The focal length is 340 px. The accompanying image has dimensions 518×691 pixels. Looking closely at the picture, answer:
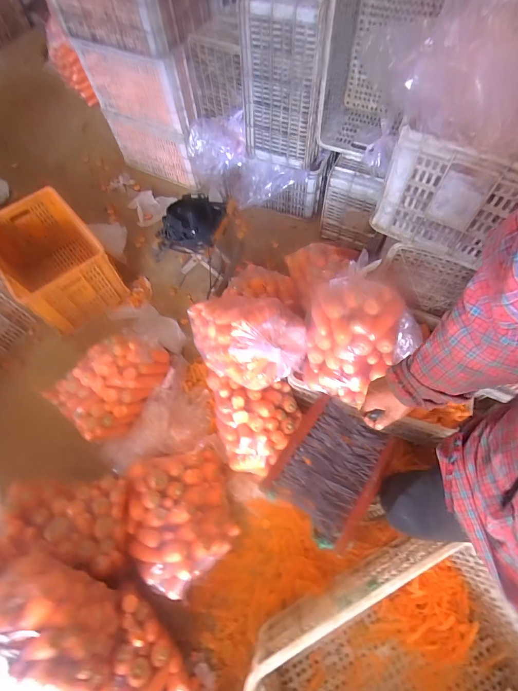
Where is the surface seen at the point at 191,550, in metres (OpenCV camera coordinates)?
(-0.177, 0.542, 0.887)

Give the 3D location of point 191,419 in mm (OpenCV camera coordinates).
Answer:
(-236, 257, 1170)

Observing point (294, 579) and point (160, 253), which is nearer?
point (294, 579)

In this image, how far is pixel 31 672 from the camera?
0.62m

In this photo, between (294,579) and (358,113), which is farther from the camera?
(358,113)

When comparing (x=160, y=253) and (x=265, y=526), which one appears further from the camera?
(x=160, y=253)

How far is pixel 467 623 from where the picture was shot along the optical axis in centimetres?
90.8

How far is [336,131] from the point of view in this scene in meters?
1.47

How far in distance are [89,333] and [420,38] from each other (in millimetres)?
1433

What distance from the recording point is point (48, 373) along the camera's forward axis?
4.751 feet

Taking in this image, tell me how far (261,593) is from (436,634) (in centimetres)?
47.5

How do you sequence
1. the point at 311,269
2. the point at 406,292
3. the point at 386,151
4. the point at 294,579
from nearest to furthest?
the point at 386,151, the point at 294,579, the point at 406,292, the point at 311,269

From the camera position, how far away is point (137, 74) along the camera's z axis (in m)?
1.53

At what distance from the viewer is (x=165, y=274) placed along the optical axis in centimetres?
166.8

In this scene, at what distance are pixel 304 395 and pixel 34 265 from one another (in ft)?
4.84

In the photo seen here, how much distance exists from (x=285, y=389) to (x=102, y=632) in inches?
29.43

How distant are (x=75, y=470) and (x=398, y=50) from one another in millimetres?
1703

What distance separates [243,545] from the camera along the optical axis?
1017 millimetres

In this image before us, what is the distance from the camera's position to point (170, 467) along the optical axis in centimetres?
102.4

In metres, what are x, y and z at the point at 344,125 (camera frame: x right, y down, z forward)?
(0.372, -0.960, 1.466)

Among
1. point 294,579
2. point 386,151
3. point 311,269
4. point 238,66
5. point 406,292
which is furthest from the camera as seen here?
point 238,66

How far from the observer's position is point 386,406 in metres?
0.55

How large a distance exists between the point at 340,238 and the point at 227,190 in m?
0.66
